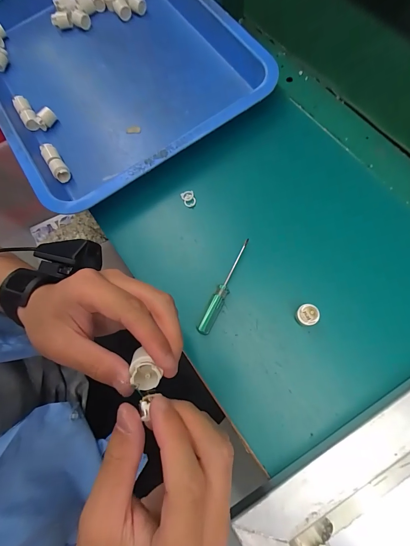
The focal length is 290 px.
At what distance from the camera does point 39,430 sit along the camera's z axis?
0.31m

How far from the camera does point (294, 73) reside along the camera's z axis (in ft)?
1.35

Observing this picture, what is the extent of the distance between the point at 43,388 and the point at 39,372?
2.1 centimetres

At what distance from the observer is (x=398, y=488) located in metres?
0.27

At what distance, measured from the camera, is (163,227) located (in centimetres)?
43.5

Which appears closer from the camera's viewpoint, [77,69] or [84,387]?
[84,387]

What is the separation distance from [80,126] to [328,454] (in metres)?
0.66

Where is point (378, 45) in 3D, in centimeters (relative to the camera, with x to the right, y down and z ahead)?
(23.7, -31.2, 40.3)

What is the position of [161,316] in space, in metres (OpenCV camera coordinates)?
(-0.029, 0.029, 0.196)

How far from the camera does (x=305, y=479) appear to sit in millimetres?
258

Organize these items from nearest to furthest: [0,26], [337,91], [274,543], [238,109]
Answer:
1. [274,543]
2. [238,109]
3. [337,91]
4. [0,26]

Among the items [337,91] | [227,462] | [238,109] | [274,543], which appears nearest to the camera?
[227,462]

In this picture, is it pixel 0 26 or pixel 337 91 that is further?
pixel 0 26

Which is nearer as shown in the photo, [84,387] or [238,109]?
[238,109]

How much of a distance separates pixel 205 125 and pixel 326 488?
1.292 feet

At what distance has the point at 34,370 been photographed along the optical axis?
36.6 centimetres

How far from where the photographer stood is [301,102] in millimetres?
397

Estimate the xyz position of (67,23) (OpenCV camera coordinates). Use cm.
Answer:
(-22.2, -40.2, 47.5)

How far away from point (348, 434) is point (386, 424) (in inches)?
1.33

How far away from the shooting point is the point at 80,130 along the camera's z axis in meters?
0.59

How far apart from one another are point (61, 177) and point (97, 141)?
0.26m

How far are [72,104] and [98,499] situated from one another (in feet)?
2.06

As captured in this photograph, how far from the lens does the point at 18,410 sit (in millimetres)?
309
